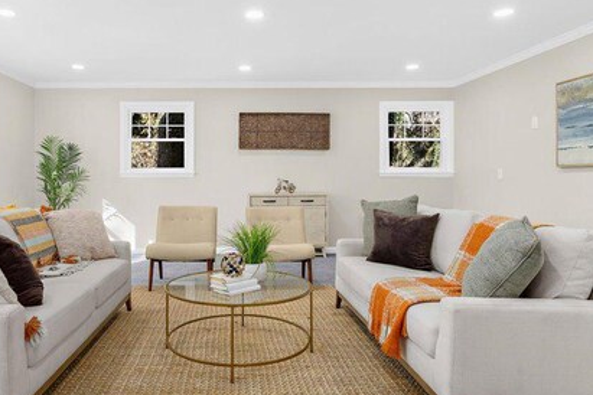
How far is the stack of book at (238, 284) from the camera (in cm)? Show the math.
Edges: (210, 283), (260, 288)
True size: about 31.0 cm
Size in pixels = sqrt((260 - 210)^2 + (288 - 283)^2) = 50 px
Focal length: about 460 px
Depth = focal length * true size / size in pixels = 460 * 31.0 / 50 = 285.2 cm
